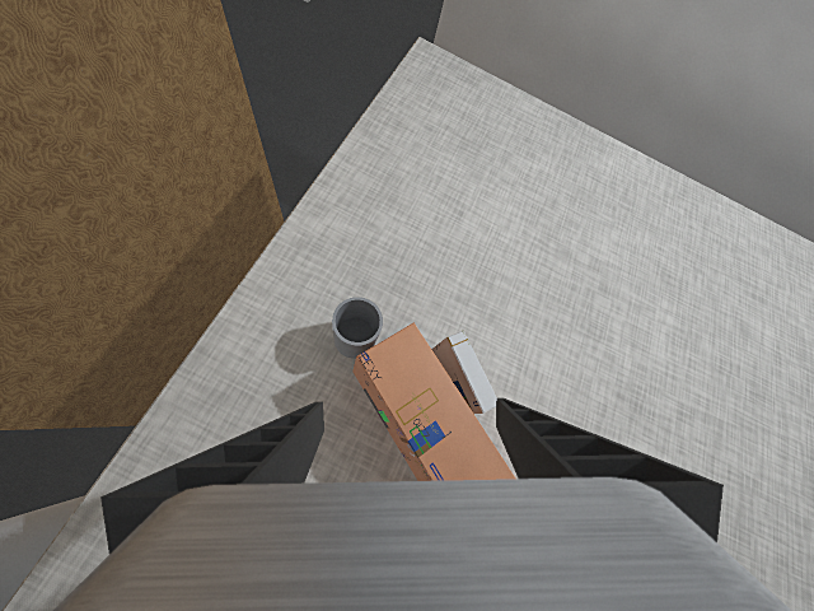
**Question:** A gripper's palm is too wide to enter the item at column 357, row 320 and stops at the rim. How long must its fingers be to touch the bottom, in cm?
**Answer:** approx. 4.5cm

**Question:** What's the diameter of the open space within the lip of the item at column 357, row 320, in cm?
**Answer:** approx. 3.1cm

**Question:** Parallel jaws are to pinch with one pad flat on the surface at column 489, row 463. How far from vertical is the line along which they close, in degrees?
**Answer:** approx. 0°

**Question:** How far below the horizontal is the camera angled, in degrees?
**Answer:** approx. 68°

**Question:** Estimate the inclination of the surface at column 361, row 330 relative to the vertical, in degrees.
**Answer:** approx. 89°

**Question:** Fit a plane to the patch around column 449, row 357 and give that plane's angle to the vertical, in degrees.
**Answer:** approx. 1°

